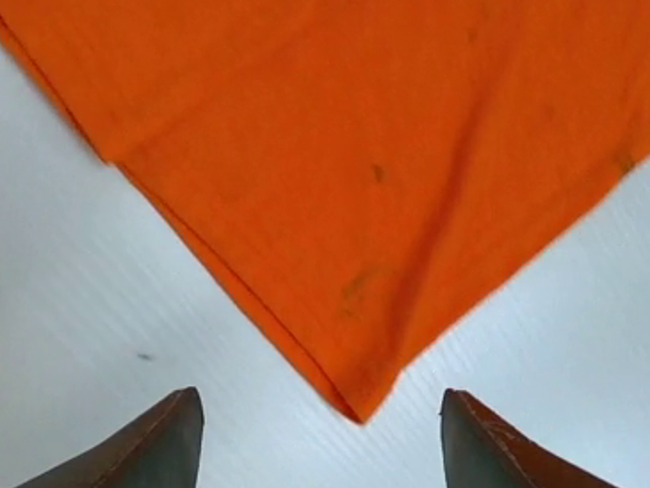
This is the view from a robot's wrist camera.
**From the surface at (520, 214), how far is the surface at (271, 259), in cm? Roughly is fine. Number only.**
12

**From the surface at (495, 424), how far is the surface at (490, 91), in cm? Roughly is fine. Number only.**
23

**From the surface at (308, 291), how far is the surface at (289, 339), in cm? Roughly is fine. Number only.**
2

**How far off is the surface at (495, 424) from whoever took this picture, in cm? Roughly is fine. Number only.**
12

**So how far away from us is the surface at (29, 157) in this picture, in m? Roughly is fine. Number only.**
0.27

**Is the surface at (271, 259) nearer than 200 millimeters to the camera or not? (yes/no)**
No

